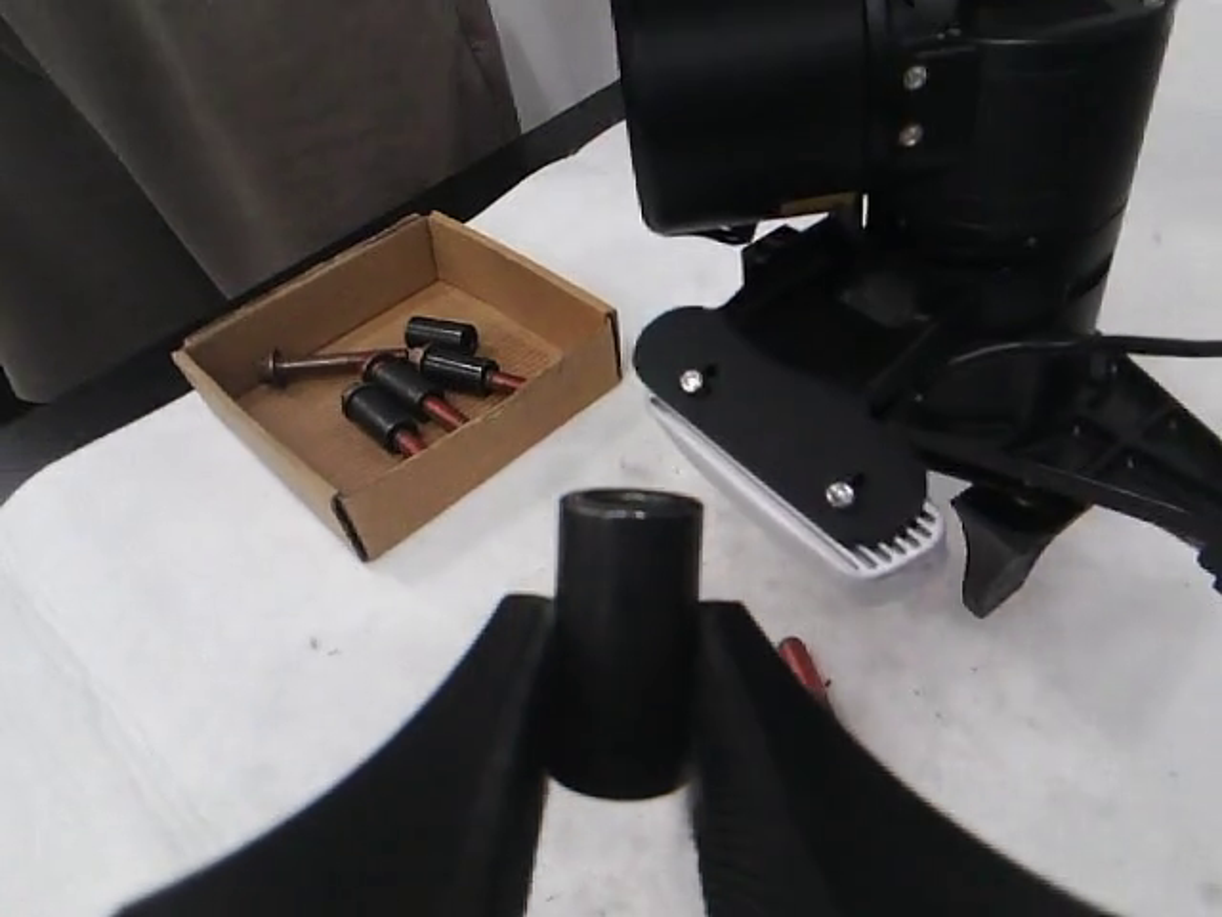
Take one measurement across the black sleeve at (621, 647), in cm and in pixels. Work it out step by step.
Actual span: about 3.7 cm
Endpoints: (608, 799), (636, 489)
Span in the image = sqrt((636 - 608)^2 + (799 - 489)^2) = 311 px
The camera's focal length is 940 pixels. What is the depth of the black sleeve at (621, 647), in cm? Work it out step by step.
Distance = focal length * actual span / span in the image = 940 * 3.7 / 311 = 11.2 cm
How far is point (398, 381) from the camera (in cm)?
44.4
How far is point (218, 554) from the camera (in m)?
0.399
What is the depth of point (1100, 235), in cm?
19.6
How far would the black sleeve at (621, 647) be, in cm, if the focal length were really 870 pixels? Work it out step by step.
Distance = focal length * actual span / span in the image = 870 * 3.7 / 311 = 10.4 cm
